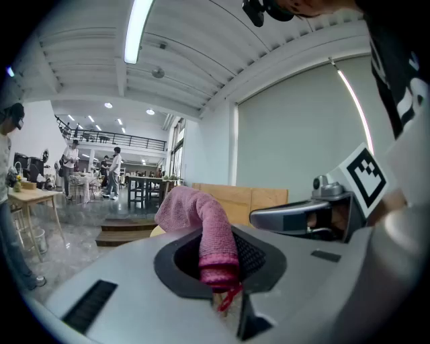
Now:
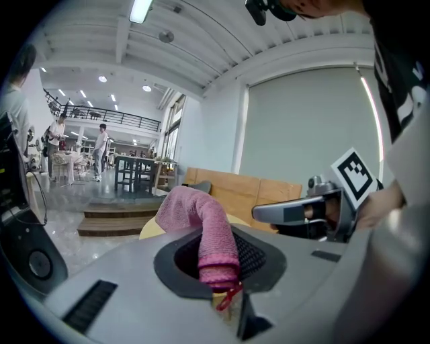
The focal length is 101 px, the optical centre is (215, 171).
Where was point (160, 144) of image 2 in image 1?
[168, 163]
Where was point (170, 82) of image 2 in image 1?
[168, 109]
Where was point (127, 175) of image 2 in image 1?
[138, 193]
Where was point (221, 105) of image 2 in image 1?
[215, 124]
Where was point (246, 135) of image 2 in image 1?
[239, 149]
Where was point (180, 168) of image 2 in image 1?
[186, 185]
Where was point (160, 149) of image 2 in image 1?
[168, 167]
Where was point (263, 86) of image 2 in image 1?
[250, 101]
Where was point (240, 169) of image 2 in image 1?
[236, 181]
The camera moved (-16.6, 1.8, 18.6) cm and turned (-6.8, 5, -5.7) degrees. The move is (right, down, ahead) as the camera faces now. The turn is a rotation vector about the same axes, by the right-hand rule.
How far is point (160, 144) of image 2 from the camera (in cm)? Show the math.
In image 1: (168, 163)
Lens distortion: too large to triangulate
Depth ≈ 527.0 cm
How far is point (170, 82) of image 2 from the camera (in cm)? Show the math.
In image 1: (168, 109)
Lens distortion: too large to triangulate
Depth ≈ 158.6 cm
